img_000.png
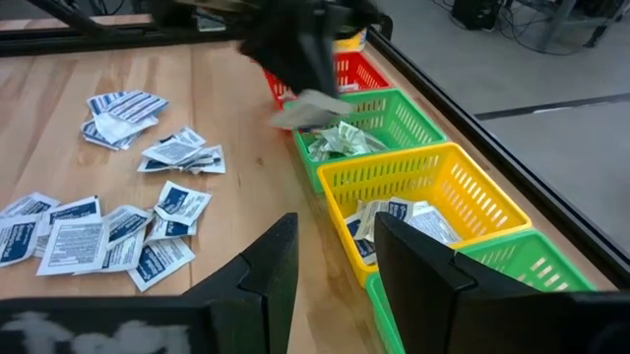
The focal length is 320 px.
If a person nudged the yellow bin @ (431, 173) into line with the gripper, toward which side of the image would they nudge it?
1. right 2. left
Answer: 2
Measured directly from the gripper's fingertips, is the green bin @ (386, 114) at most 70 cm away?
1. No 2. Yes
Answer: 2
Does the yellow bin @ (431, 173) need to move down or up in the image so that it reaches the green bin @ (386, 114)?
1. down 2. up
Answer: 2
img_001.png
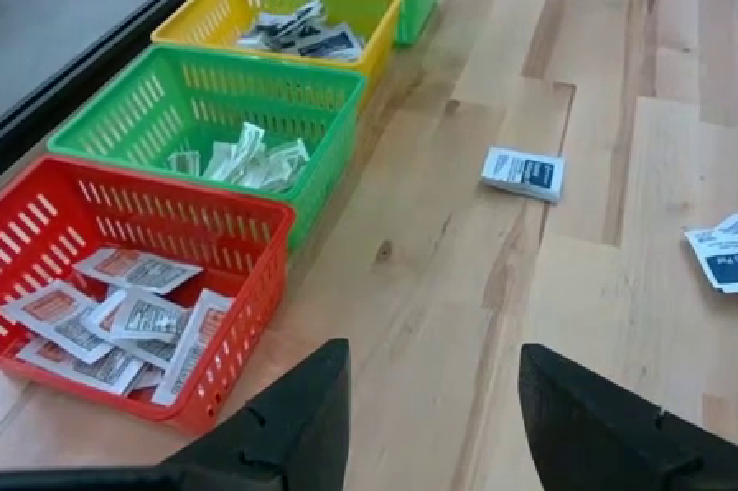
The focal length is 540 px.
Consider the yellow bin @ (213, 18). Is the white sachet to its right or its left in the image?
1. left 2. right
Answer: 1
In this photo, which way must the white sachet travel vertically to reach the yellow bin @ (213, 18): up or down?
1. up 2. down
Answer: 1
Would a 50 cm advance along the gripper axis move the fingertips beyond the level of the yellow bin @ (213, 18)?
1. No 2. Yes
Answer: 2
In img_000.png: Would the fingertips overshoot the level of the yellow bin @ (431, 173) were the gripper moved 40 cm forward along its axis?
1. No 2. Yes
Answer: 2
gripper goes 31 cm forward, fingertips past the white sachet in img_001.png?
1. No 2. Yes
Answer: 2
